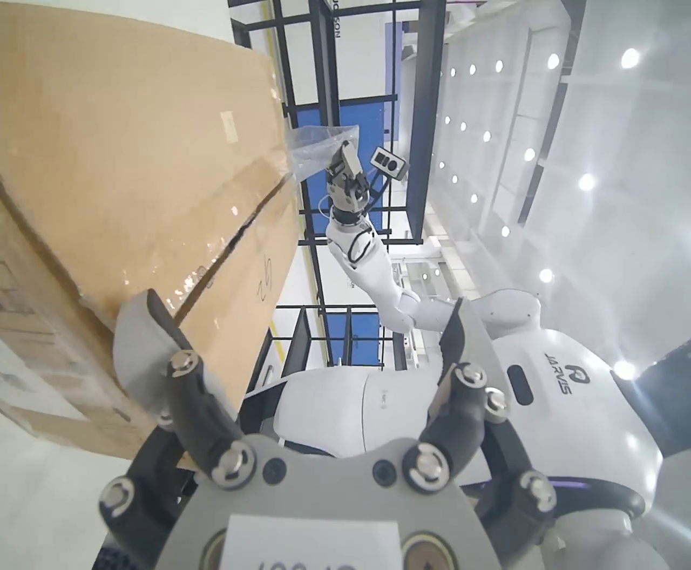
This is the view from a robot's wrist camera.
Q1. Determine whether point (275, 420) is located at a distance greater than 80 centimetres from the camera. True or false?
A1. False.

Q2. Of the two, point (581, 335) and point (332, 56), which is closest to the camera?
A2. Point (332, 56).

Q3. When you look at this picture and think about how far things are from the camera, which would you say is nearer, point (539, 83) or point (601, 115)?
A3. Point (601, 115).

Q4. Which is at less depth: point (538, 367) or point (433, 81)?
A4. Point (538, 367).

